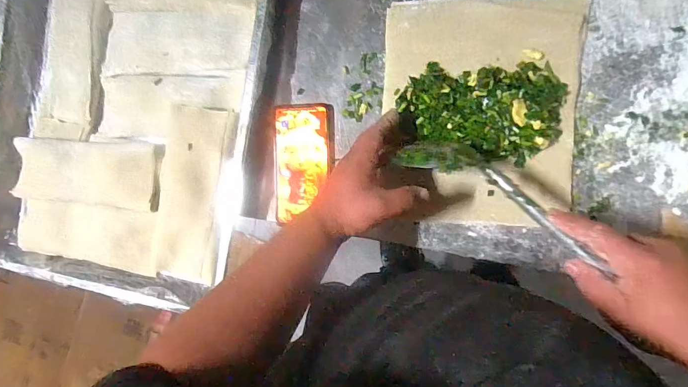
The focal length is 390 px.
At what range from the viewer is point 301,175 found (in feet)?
1.691

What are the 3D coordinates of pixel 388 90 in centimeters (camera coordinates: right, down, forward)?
(5.5, -13.1, 49.6)

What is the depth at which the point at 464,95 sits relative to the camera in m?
0.466

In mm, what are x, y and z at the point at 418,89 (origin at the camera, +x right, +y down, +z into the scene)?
(89, -127, 475)

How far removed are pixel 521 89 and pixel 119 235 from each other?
1.776 feet

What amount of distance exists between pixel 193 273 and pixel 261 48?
305 mm

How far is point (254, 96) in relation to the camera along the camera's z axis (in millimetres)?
482

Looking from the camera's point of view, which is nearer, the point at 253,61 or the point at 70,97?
the point at 253,61

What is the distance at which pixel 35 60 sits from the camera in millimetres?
547

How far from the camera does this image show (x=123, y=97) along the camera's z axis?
533 mm

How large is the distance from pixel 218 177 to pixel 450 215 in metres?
0.301

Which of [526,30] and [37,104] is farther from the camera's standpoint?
[37,104]

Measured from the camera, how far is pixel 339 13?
0.504 metres

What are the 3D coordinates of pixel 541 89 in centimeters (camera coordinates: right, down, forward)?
(22.5, -11.9, 45.9)

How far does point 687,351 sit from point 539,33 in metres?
0.351

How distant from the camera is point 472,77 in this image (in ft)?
1.559

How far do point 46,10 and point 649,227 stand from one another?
0.844 m

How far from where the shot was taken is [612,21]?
0.466 metres

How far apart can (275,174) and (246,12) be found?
0.719ft

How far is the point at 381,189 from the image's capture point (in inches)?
15.41
